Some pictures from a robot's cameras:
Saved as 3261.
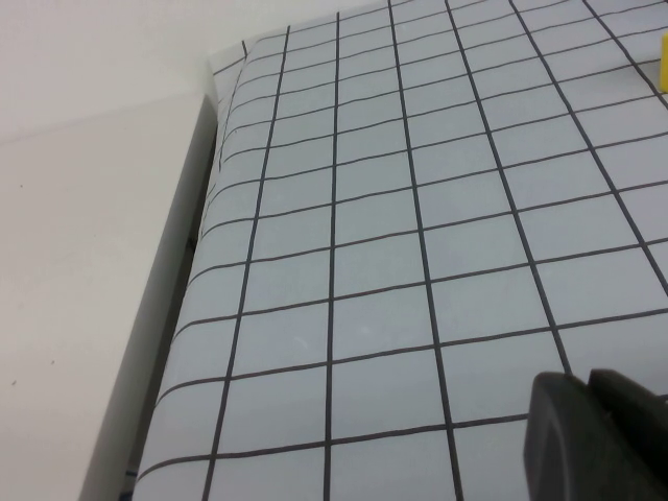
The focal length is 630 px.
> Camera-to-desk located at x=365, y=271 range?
0.314 meters.
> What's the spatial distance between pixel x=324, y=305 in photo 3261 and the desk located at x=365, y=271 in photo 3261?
0.028 meters.
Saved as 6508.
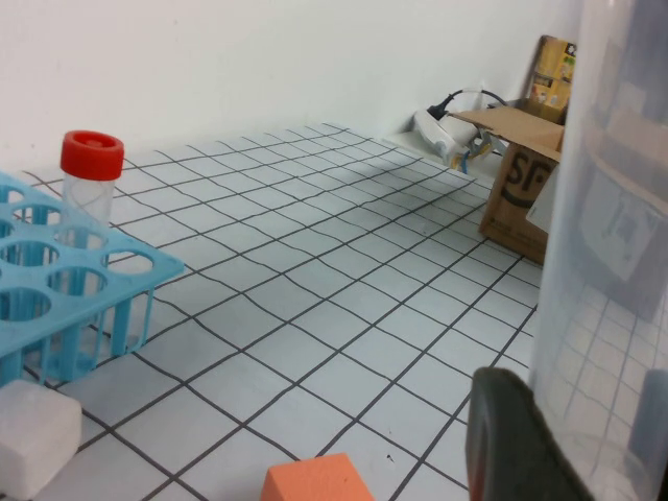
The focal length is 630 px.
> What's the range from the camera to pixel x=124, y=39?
0.552 meters.
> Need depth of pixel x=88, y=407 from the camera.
0.296 meters.
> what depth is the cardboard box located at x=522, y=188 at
0.597 meters.
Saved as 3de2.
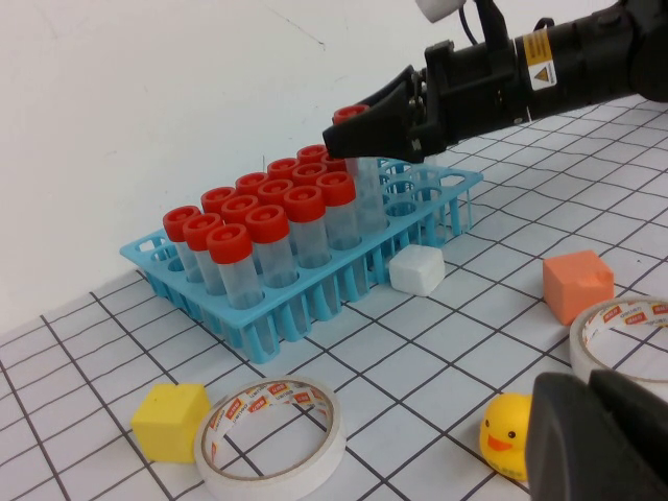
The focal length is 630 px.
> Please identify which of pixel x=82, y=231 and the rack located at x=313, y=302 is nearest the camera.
The rack located at x=313, y=302.
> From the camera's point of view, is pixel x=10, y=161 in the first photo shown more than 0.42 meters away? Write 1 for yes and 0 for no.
1
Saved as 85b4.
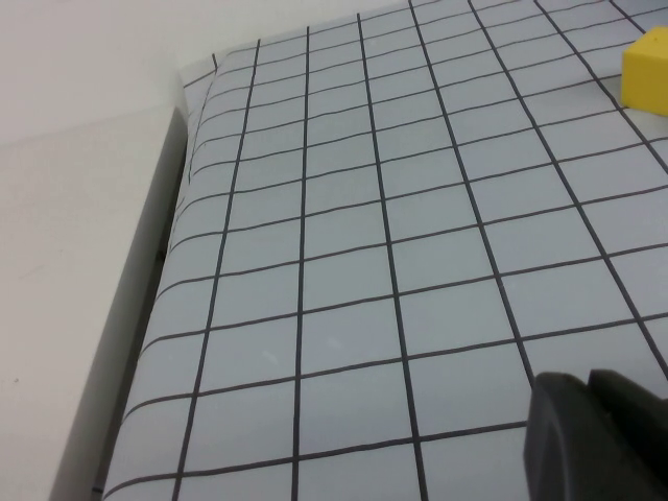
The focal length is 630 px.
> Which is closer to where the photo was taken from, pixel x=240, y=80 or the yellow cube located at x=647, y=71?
The yellow cube located at x=647, y=71.
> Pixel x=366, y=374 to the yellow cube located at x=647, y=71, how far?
0.228 meters.
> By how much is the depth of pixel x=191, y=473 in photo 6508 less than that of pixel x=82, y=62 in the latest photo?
0.311 meters.
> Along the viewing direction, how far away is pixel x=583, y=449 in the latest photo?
0.085 meters.
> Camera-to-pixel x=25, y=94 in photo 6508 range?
0.488 meters.
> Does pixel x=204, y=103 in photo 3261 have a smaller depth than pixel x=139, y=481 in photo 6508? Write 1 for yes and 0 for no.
0
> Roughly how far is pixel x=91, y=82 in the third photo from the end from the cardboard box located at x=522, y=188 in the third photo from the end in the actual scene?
0.394 meters.
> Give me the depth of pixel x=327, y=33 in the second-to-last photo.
0.688 meters.
